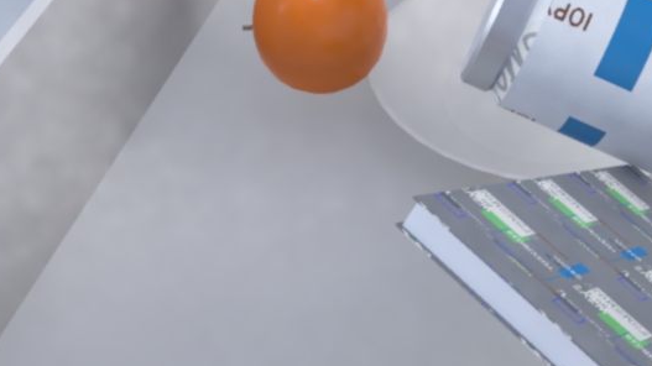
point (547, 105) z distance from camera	58.4 centimetres
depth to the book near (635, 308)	47.9 centimetres
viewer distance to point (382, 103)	68.2 centimetres
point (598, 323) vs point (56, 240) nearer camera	Point (598, 323)
